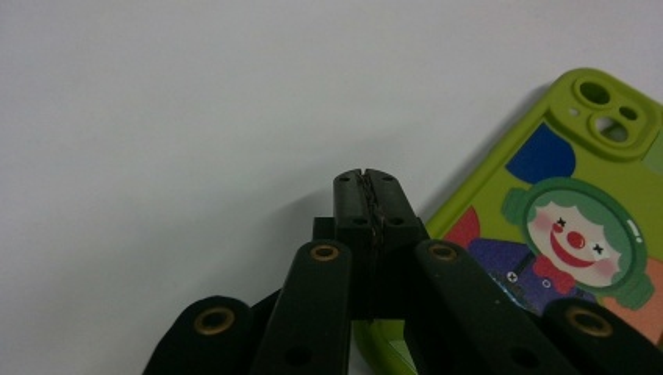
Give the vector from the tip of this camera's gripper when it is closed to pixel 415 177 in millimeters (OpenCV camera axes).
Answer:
(22, -12, 15)

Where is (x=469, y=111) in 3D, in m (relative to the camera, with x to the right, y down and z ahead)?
(0.059, -0.033, 0.144)

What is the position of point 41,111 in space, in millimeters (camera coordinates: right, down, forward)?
(-117, -31, 136)

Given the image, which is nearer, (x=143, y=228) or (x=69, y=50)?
(x=143, y=228)

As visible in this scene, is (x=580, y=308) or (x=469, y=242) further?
(x=469, y=242)

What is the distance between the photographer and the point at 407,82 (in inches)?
5.94

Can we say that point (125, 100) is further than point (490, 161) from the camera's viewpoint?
Yes

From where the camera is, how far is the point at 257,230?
4.59 inches

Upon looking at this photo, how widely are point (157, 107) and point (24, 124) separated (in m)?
0.05

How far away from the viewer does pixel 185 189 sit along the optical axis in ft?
0.40

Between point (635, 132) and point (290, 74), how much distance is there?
139 millimetres

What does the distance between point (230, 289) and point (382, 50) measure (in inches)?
4.86

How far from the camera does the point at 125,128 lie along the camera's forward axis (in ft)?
0.44

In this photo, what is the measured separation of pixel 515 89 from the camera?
151 millimetres

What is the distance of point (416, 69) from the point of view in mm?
155

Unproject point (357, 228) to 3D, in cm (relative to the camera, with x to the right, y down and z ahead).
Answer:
(0.6, 0.9, 7.4)

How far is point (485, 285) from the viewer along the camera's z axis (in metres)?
0.06

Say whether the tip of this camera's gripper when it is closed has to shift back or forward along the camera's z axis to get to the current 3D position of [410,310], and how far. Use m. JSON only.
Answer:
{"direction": "back", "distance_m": 0.041}

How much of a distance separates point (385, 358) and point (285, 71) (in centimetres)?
12.1

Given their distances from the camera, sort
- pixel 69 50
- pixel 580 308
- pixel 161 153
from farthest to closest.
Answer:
pixel 69 50 > pixel 161 153 > pixel 580 308

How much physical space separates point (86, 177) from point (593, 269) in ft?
0.57

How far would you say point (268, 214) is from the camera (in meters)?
0.12

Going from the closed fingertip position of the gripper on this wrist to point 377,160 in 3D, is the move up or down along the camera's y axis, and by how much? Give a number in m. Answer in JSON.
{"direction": "up", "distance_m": 0.018}

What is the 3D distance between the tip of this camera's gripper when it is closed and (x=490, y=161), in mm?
49

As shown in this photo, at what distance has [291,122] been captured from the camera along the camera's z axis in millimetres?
138

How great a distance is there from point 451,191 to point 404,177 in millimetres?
18

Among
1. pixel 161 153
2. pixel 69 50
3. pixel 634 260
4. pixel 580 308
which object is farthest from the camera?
pixel 69 50
